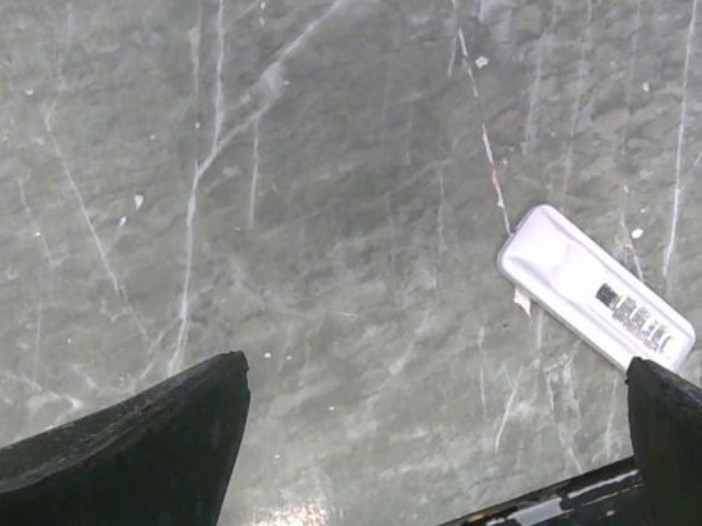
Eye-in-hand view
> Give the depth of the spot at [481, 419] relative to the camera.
It's about 14.6 in away.
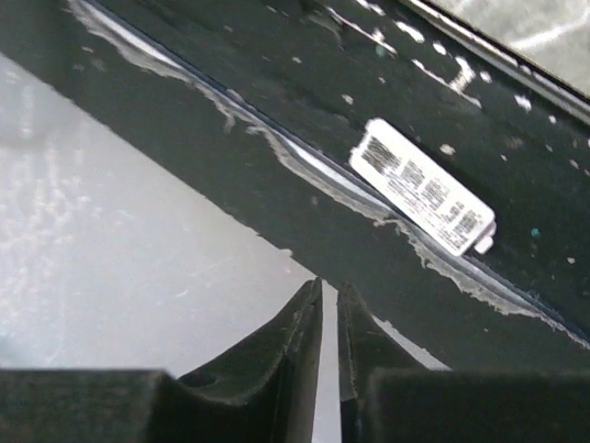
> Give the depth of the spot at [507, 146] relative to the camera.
It's about 6.0 in away.
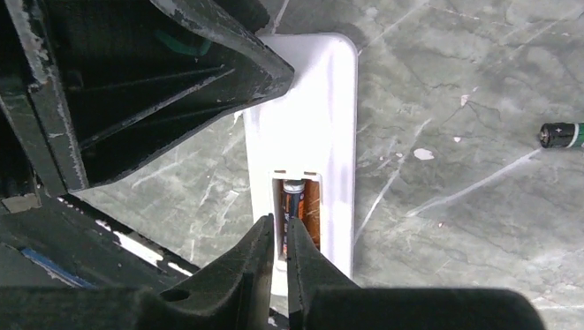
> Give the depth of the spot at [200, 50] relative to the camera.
It's about 4.2 in away.
